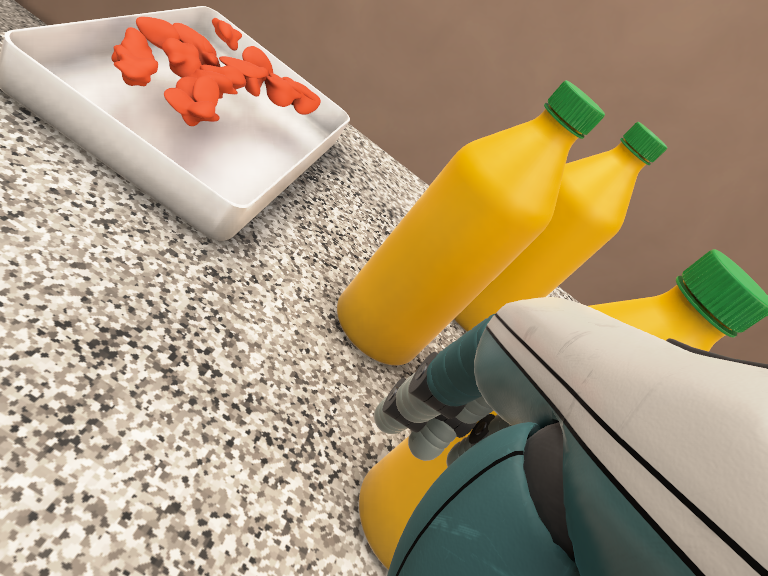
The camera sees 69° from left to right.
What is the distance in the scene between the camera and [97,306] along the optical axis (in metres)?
0.372

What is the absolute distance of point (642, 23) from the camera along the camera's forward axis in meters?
1.451

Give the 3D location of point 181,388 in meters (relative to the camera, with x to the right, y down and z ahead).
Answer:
(-0.133, 0.066, 0.367)

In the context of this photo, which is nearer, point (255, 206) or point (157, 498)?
point (157, 498)

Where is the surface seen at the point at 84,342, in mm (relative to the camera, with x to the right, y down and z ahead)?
(-187, 34, 349)

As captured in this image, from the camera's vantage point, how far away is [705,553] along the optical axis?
55 millimetres

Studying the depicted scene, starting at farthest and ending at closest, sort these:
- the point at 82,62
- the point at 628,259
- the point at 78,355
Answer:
the point at 628,259, the point at 82,62, the point at 78,355

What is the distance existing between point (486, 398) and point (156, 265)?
36.5cm

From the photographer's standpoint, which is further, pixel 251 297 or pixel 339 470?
pixel 251 297

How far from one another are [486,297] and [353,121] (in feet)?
4.209

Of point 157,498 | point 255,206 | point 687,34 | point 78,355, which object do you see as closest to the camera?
point 157,498

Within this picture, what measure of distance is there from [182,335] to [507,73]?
143.6 centimetres

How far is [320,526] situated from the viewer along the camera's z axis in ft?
1.176

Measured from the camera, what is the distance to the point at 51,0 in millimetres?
1774

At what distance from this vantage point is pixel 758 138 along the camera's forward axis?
152.2 cm

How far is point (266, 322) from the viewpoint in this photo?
0.455 meters

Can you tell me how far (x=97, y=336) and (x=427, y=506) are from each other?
0.325 metres

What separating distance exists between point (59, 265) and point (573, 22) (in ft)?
4.902

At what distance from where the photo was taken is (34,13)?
180.8 cm

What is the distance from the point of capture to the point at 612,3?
1444 millimetres

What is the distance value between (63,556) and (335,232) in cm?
40.5

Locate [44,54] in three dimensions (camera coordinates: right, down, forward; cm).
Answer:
(-29.9, -20.6, 49.2)

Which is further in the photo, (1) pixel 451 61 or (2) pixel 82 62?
(1) pixel 451 61
